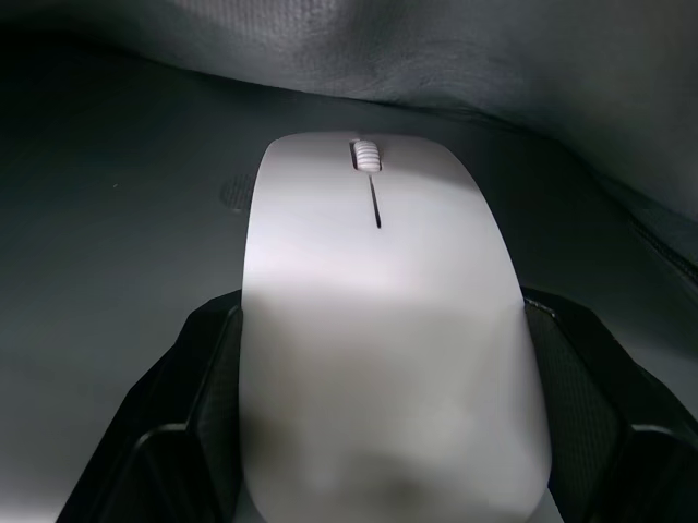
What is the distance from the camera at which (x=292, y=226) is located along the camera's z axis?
0.09 meters

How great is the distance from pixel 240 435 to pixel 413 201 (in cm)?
5.9

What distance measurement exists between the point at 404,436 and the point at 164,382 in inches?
1.55

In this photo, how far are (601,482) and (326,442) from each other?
0.135 feet

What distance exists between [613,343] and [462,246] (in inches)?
1.27

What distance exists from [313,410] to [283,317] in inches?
0.65

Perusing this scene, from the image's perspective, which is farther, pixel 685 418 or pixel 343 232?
pixel 343 232

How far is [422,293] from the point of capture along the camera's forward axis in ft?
0.26

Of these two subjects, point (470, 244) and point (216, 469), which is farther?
point (470, 244)

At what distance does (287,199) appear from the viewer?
9.5 cm

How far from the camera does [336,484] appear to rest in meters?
0.07

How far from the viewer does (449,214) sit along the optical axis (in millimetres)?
95

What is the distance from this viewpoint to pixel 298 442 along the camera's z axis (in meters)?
0.07

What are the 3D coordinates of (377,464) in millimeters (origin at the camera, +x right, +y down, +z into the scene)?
(5, 34, 71)

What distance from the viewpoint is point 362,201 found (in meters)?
0.10

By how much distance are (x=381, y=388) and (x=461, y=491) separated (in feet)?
0.07

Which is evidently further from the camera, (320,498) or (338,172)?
(338,172)

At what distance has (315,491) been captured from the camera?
0.07 m

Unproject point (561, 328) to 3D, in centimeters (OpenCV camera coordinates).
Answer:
(3.7, 1.2, 7.3)

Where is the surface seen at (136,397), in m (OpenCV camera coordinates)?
(-0.030, 0.020, 0.062)

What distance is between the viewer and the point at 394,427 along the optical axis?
7.2cm
